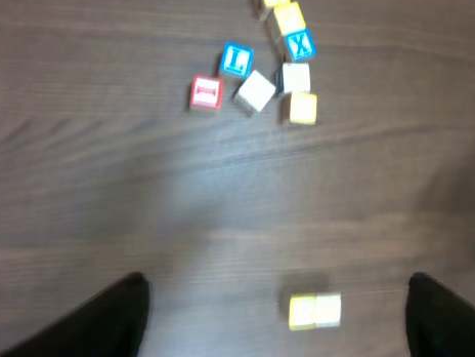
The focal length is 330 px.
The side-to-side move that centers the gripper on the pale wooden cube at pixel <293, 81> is 22 mm to the right.
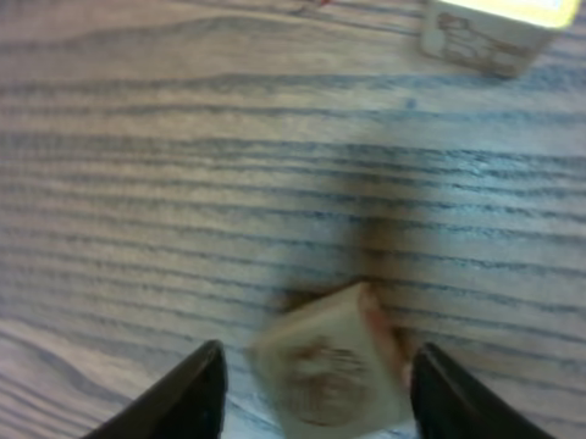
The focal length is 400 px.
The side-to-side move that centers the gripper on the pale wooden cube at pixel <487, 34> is 41 mm to the right.
